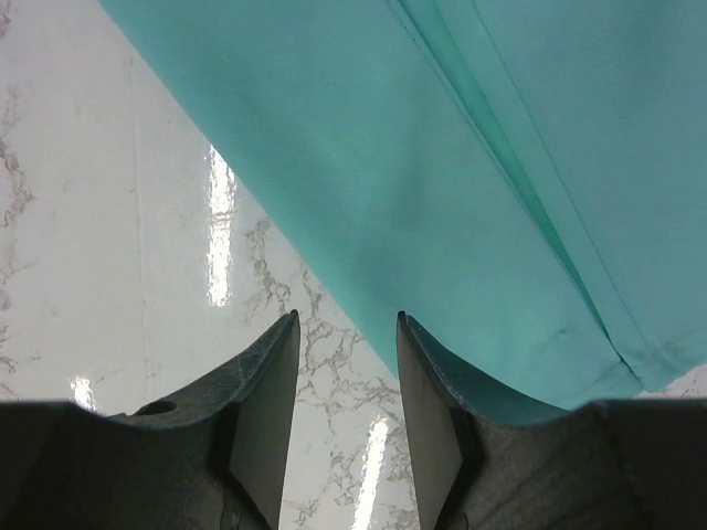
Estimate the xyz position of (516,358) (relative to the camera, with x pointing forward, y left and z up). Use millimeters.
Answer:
(221, -85, -47)

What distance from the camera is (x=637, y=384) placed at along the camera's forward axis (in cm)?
22.1

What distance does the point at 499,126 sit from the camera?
191 millimetres

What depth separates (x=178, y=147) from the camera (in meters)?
0.20

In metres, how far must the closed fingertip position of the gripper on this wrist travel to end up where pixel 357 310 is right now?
0.07

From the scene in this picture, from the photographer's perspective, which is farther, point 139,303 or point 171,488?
point 139,303

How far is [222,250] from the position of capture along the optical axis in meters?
0.21

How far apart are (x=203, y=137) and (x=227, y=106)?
18 millimetres

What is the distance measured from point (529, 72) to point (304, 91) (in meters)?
0.10

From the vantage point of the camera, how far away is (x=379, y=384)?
0.770 ft

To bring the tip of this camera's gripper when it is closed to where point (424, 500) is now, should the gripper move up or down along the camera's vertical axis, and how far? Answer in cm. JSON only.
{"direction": "down", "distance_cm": 3.2}

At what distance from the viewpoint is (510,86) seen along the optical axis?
18.4cm

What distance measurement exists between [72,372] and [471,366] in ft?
0.78

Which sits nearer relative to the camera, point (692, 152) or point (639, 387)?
point (692, 152)

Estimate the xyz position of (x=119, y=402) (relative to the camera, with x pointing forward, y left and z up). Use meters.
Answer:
(0.247, 0.134, -0.079)

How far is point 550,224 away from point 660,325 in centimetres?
7.7

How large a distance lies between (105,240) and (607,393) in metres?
0.27

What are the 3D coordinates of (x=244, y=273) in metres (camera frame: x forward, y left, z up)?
(0.216, 0.053, -0.004)

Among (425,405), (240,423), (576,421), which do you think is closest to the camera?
(576,421)

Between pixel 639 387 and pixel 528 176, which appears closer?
pixel 528 176

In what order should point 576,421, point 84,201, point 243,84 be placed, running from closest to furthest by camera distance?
point 576,421
point 243,84
point 84,201

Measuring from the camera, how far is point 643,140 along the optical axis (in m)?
0.19

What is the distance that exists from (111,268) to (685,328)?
11.39 inches

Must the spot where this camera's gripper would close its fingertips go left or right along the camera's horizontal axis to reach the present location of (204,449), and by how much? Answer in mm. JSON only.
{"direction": "left", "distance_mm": 17}

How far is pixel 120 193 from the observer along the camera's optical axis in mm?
205

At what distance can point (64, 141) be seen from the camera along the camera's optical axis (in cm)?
19.8

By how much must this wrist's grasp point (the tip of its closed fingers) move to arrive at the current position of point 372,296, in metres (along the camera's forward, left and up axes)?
(0.065, -0.012, 0.006)
